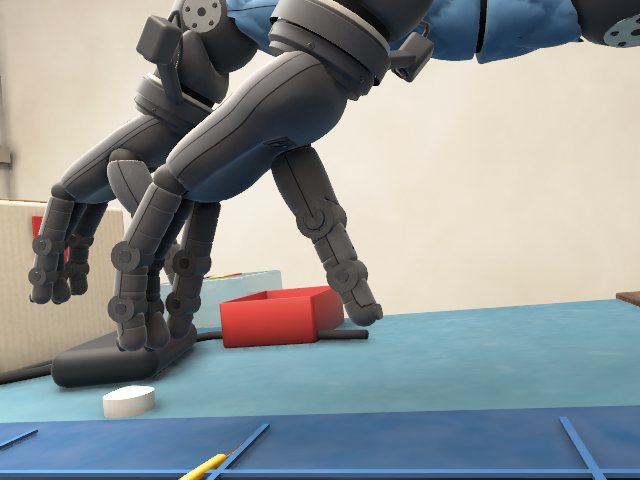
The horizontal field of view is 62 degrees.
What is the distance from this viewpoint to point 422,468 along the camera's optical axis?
249mm

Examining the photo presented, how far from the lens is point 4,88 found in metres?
2.018

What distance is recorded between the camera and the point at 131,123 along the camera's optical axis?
0.413m

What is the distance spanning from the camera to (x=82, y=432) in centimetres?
36.3

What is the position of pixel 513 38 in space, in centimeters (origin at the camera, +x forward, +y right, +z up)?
(37.3, 13.5, 14.0)

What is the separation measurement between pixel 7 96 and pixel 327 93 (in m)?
2.165

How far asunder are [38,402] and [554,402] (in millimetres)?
446

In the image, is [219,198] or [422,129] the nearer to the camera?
[219,198]

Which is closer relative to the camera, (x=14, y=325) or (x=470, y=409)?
(x=470, y=409)

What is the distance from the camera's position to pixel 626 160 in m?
1.510

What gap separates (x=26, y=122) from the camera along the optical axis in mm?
1995

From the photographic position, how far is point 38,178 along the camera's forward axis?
6.503 feet

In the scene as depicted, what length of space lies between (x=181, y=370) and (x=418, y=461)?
38.7cm

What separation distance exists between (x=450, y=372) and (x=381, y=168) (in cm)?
126.7

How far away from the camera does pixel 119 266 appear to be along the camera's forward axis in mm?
279

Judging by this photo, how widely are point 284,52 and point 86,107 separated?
189.9 centimetres

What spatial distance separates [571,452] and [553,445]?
0.036 feet

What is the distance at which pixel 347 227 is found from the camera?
170.2 centimetres

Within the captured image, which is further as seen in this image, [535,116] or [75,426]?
[535,116]

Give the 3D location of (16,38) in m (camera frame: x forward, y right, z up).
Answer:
(2.005, -1.134, 0.753)

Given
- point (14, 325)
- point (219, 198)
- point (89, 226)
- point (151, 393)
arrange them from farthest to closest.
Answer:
point (14, 325)
point (89, 226)
point (151, 393)
point (219, 198)

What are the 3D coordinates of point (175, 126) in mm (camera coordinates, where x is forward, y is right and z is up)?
(416, -112, 88)

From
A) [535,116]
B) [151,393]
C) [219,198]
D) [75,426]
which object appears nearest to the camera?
[219,198]
